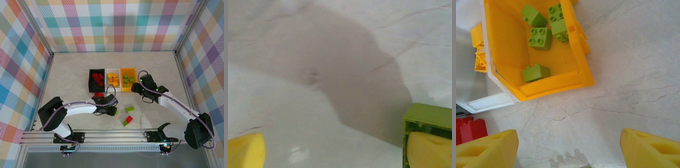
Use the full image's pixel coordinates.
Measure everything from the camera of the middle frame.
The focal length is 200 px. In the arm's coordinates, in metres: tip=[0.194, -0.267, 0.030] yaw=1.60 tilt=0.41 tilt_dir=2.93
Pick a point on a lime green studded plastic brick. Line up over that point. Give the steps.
Lime green studded plastic brick: pixel (445, 128)
Going straight down, the gripper lands at: (332, 131)
Gap right in the picture ≈ 0.043 m
Gap up in the picture ≈ 0.010 m
Picture right, in the arm's axes = (cos(yaw), sin(yaw)) = (cos(1.60), sin(1.60)) = (-0.029, 1.000)
Picture up, in the arm's axes = (-sin(yaw), cos(yaw)) = (-1.000, -0.029)
Move = gap right * picture right + gap up * picture up = 0.043 * (-0.029, 1.000) + 0.010 * (-1.000, -0.029) = (-0.011, 0.043) m
Goal = tip + move = (0.194, -0.267) + (-0.011, 0.043) = (0.183, -0.224) m
Distance to move = sqrt((-0.011)^2 + 0.043^2) = 0.044 m
Lined up already (within 0.02 m)? 0.044 >= 0.02, so no
